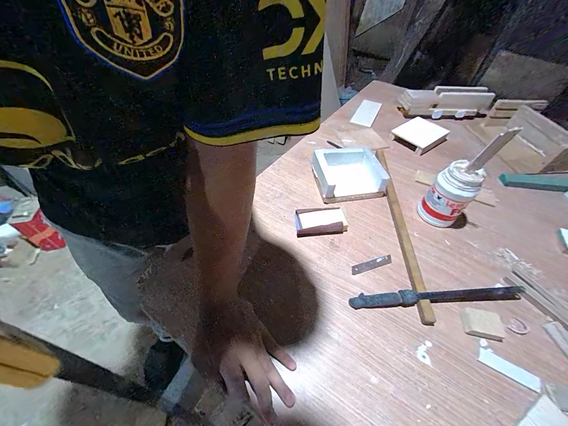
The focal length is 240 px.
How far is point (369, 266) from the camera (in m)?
0.474
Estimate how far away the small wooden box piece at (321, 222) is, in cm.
52.9
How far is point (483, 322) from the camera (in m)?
0.389
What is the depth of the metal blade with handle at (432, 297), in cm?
42.6
